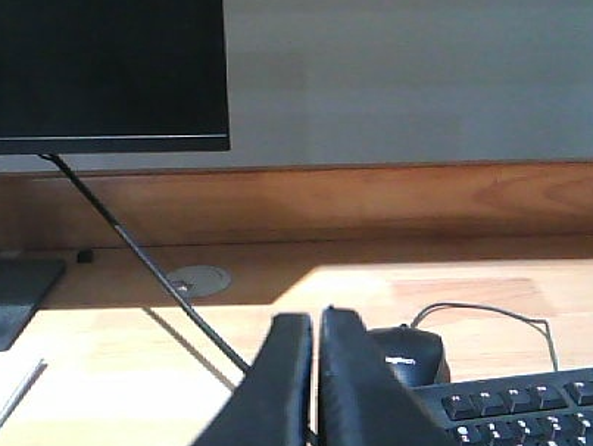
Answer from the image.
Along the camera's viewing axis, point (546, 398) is 46.7 cm out.
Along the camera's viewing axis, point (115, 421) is 50.5 cm out.
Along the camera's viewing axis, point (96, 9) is 53.5 cm out.
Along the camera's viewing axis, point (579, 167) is 76.7 cm out.
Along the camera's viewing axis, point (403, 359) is 51.3 cm out.
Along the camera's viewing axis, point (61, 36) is 54.0 cm out.
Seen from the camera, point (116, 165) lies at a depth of 79.4 cm.
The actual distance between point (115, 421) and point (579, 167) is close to 53.6 cm.
